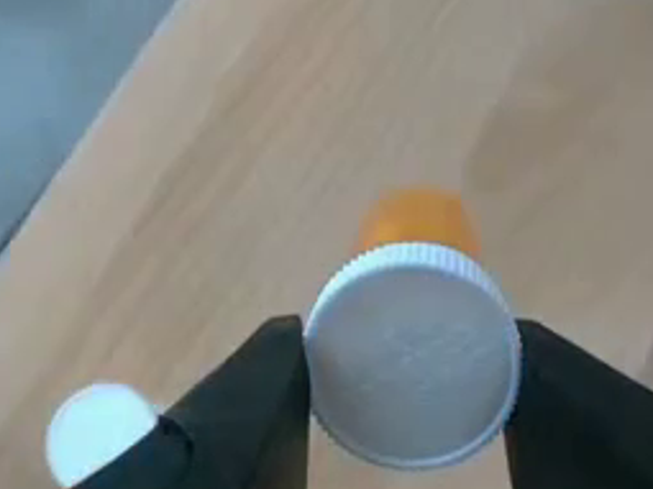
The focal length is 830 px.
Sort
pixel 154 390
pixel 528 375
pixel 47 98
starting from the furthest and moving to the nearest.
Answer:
pixel 47 98 > pixel 154 390 > pixel 528 375

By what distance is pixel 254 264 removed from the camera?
273mm

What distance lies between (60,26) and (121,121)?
123.7cm

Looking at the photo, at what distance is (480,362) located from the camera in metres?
0.097

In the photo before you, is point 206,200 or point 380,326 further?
point 206,200

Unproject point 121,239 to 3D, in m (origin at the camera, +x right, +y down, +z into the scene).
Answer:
(-0.067, -0.002, 0.273)

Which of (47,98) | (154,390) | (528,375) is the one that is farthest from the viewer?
(47,98)

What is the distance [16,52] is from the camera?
1.402 m

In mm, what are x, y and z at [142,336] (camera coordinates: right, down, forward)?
(-59, 30, 270)

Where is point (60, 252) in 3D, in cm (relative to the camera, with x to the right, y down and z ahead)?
(-8.7, 0.2, 27.2)

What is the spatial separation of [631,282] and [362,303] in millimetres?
190

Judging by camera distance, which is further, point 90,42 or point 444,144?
point 90,42

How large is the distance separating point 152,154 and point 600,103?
15.2 centimetres

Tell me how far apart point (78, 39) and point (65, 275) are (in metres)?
1.235

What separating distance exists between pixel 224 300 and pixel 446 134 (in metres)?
0.092

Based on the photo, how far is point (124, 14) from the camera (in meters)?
1.412

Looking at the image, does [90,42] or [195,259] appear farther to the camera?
[90,42]

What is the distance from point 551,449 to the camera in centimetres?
8.6

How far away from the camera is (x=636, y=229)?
0.268 metres

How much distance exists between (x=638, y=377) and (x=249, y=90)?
158 mm

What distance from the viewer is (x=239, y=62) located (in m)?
0.286

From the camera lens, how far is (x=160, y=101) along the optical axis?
0.283 m

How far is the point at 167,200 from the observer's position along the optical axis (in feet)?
0.905
